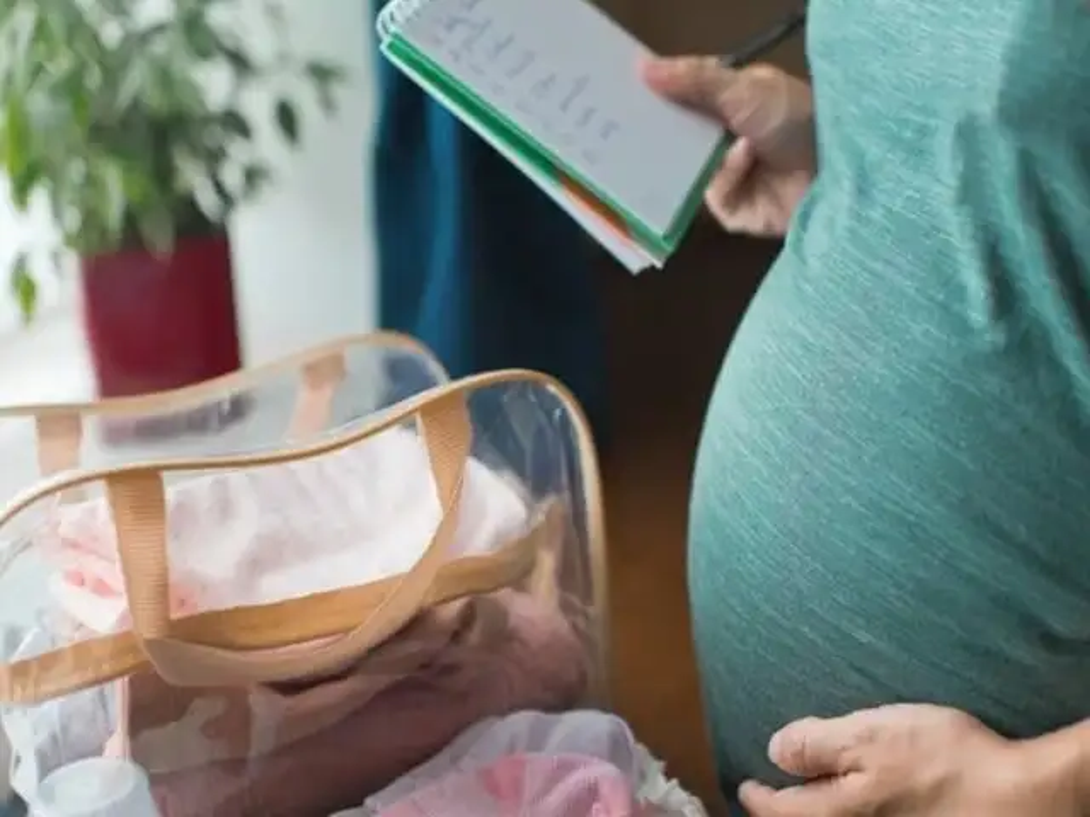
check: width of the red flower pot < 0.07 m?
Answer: No
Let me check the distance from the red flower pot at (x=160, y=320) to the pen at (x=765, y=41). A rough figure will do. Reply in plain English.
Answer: Taking depth into account, the red flower pot at (x=160, y=320) and the pen at (x=765, y=41) are 0.7 m apart.
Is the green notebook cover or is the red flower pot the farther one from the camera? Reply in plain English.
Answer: Checking the green notebook cover against the red flower pot, the farther from the camera turns out to be the red flower pot.
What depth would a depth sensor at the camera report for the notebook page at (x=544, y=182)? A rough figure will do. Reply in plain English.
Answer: Along the camera's viewing axis, the notebook page at (x=544, y=182) is 1.4 m out.
